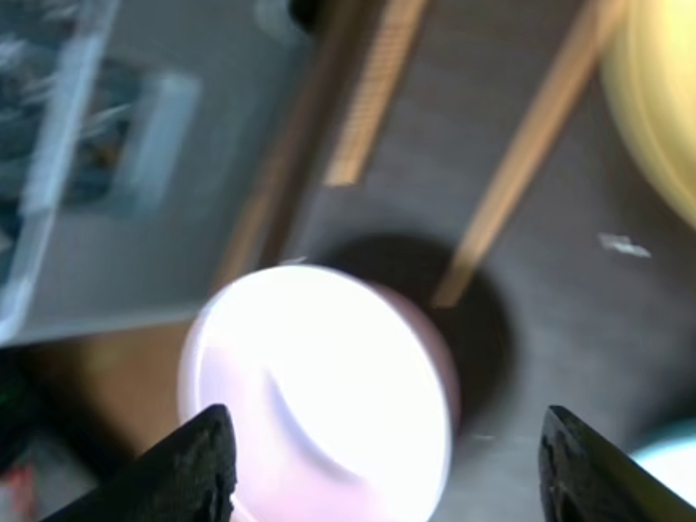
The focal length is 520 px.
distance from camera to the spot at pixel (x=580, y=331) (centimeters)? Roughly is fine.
19 cm
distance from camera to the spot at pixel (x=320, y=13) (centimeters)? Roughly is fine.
23 cm
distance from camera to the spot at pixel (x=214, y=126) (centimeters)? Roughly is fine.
23 cm
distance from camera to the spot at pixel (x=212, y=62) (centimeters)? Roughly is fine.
21 cm
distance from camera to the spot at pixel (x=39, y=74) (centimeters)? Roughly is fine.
32 cm
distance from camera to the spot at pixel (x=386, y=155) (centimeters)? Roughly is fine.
23 cm
